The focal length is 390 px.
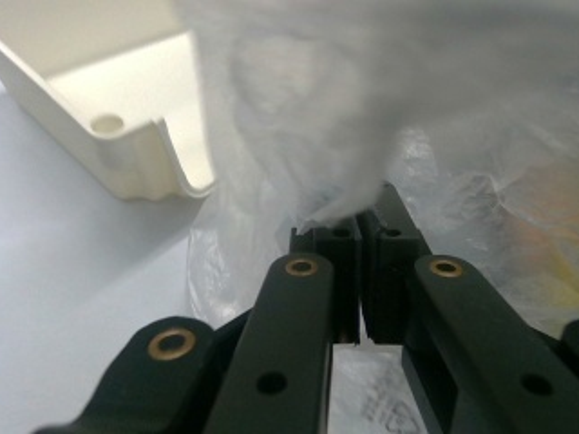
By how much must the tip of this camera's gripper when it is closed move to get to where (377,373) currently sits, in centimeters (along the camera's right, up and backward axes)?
(2.9, -8.1, -10.5)

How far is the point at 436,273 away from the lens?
7.4cm

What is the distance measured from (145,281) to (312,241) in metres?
0.186

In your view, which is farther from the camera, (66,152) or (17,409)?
(66,152)

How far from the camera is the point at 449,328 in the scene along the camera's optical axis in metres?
0.060

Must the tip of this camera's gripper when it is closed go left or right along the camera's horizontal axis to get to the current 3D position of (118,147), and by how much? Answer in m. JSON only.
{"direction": "left", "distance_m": 0.111}

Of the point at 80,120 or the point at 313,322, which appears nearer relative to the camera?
the point at 313,322

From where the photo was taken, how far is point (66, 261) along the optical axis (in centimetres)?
25.0

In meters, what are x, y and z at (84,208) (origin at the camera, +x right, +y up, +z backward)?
(-0.138, 0.006, -0.275)

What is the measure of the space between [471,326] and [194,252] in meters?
0.221

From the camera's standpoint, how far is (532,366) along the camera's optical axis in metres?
0.051

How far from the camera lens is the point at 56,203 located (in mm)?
275

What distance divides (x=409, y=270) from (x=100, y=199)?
0.840ft

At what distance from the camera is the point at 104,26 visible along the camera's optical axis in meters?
0.363

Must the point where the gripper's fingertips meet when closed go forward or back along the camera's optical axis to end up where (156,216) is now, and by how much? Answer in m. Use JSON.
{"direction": "forward", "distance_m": 0.169}

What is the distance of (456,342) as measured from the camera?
0.057 meters

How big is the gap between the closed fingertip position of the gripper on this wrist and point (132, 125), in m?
0.155

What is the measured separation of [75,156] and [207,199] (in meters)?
0.100

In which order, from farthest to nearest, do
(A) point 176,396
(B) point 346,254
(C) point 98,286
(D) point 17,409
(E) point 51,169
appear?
(E) point 51,169, (C) point 98,286, (D) point 17,409, (B) point 346,254, (A) point 176,396

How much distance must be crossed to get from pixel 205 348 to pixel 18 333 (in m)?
0.209

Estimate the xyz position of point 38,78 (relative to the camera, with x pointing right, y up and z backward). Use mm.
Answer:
(-145, 81, -239)

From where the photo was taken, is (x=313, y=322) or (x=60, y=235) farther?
(x=60, y=235)

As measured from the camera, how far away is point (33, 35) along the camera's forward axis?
0.327 m

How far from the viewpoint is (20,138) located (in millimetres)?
306

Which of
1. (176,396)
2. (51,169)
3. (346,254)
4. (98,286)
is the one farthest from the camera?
(51,169)

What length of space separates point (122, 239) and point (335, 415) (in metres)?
0.171

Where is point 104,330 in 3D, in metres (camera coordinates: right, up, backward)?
(-0.103, -0.063, -0.227)
